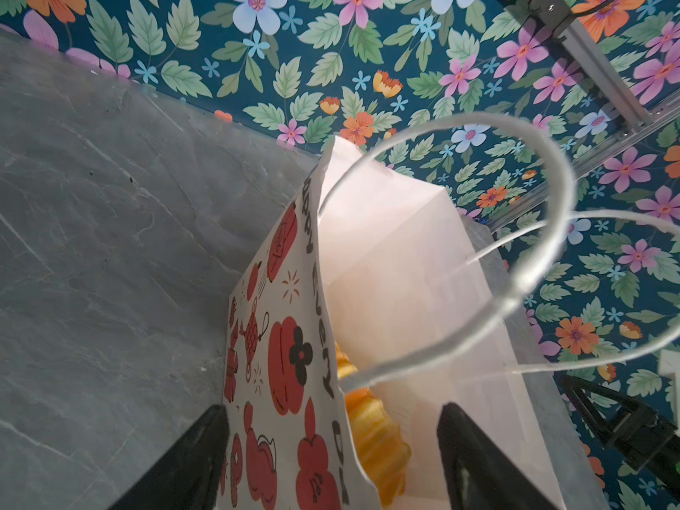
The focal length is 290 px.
**In the camera view, which horizontal direction from the paper bag at (374, 248) is the gripper in?**
Left

**Okay, so there's the orange-brown loaf at (383, 452). Is the paper bag at (374, 248) farther from the camera than that, or closer?**
Farther

**To avoid a collision with the orange-brown loaf at (383, 452), should the gripper sidestep left or right?**
Left

**To put the paper bag at (374, 248) at the orange-brown loaf at (383, 452), which way in the frame must it move? Answer with up or down.**
Down

